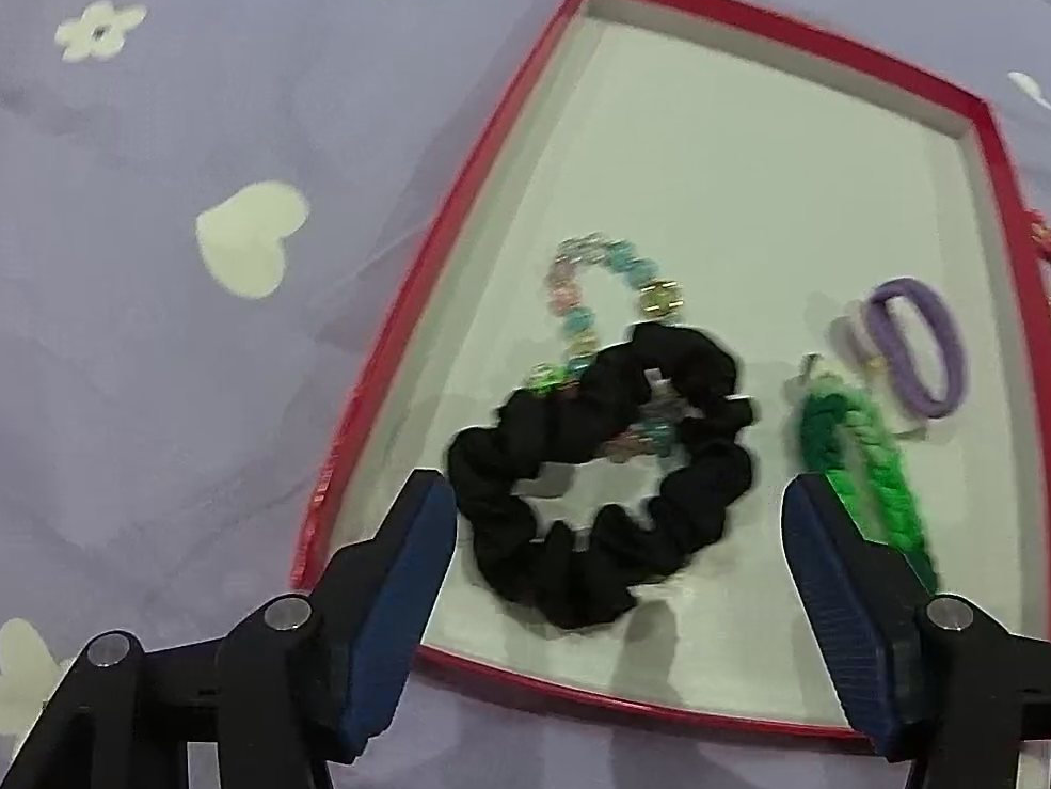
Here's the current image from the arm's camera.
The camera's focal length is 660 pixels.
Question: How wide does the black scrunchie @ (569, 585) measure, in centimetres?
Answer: The black scrunchie @ (569, 585): about 5.3 centimeters.

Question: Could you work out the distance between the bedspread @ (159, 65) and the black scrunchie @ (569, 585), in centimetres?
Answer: 24.0 centimeters

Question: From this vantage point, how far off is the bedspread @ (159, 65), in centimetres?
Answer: 19.9 centimeters.

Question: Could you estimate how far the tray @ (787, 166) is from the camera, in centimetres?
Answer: Looks like 26.4 centimeters.

